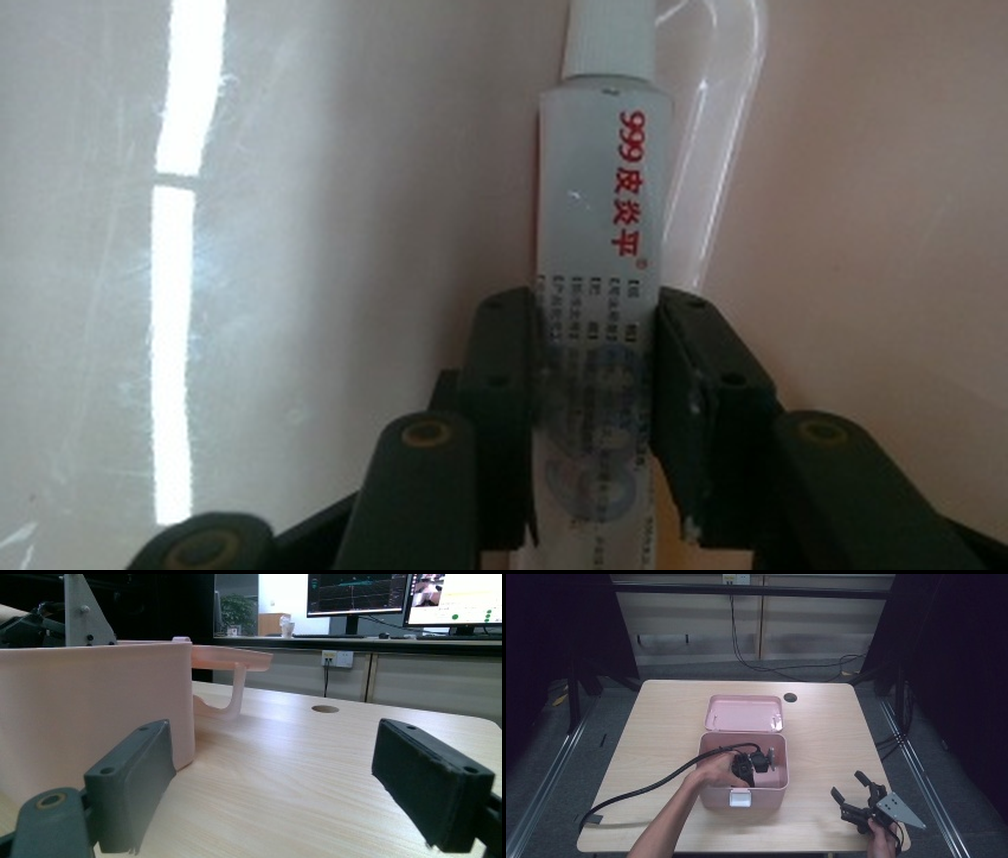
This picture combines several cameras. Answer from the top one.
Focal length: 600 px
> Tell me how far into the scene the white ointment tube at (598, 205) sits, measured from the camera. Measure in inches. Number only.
3.5
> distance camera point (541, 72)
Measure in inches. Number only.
3.7
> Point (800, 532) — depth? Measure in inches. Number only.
2.4
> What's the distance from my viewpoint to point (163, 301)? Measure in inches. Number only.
3.9
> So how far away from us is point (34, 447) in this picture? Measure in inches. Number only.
3.9
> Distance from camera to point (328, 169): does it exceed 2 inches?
Yes
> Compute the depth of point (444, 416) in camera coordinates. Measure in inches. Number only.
2.9
